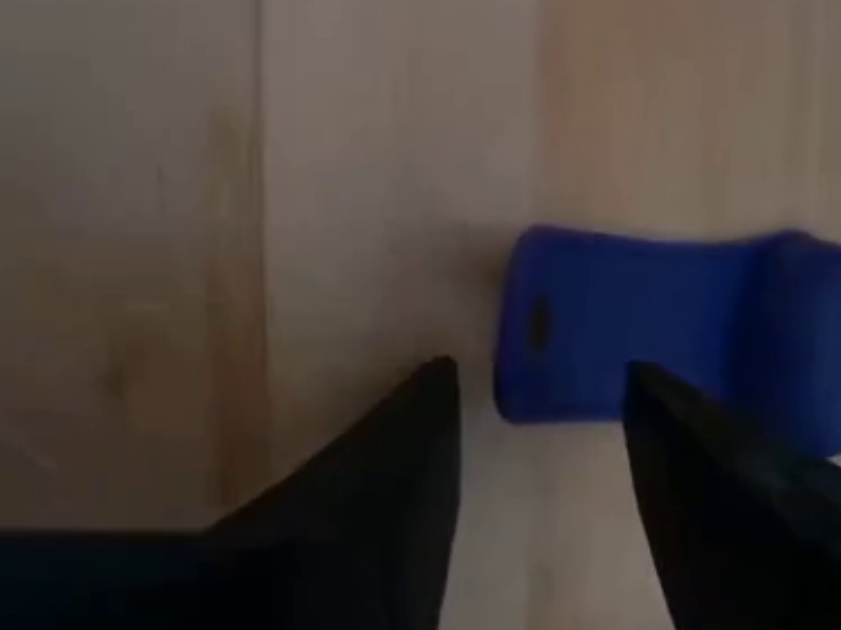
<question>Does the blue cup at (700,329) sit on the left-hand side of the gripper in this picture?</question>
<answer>no</answer>
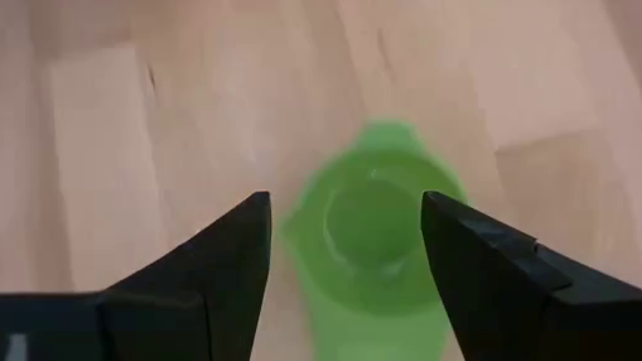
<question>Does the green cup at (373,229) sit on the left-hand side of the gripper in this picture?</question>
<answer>no</answer>
